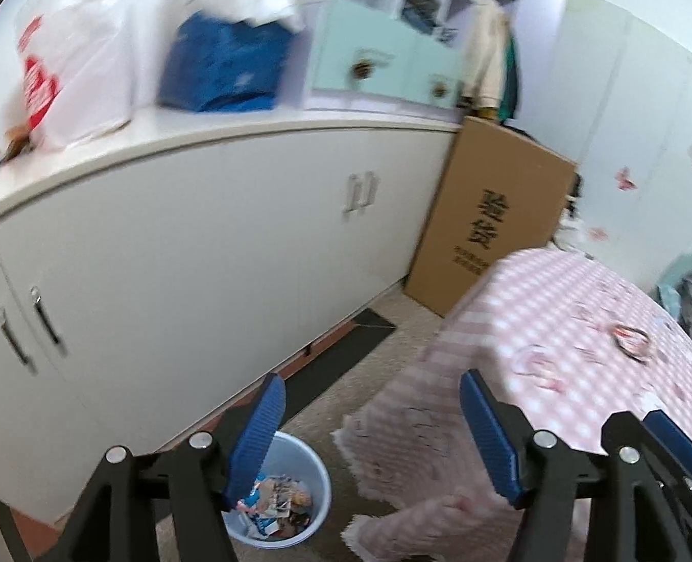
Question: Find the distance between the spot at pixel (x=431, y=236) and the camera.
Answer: about 49.1 inches

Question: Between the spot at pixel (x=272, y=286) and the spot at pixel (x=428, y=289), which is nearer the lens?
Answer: the spot at pixel (x=272, y=286)

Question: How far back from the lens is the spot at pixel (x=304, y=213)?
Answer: about 26.5 inches

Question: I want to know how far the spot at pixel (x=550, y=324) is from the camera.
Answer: about 10.7 inches

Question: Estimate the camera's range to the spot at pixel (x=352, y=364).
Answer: about 42.4 inches

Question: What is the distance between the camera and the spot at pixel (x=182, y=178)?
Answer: about 16.0 inches

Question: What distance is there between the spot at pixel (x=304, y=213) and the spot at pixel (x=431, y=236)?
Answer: about 28.5 inches

